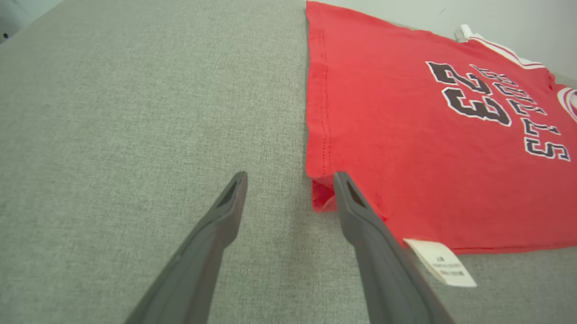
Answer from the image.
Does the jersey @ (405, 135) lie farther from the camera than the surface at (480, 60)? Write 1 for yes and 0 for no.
0
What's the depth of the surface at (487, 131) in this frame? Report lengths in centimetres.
19.9
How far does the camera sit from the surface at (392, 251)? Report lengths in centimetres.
6.5
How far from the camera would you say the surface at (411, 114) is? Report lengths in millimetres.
189
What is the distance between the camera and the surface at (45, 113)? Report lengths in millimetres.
143
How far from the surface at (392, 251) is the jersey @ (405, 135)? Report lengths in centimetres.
13.4
